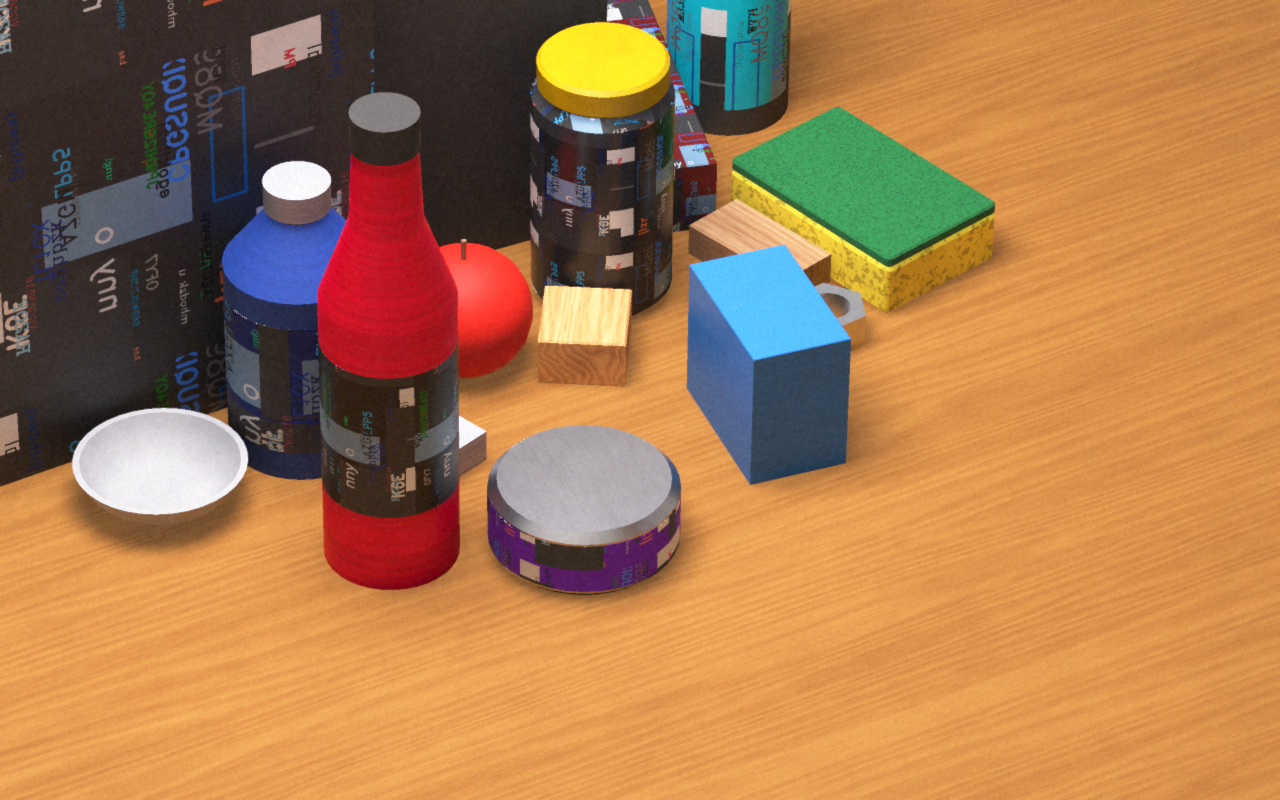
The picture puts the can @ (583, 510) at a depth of 8.2 ft.
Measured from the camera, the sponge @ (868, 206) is 8.9 ft away.
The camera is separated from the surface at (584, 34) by 8.7 ft.
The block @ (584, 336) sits 8.6 ft from the camera.
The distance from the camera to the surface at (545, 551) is 8.2 ft.
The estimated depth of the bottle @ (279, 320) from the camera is 8.3 ft.
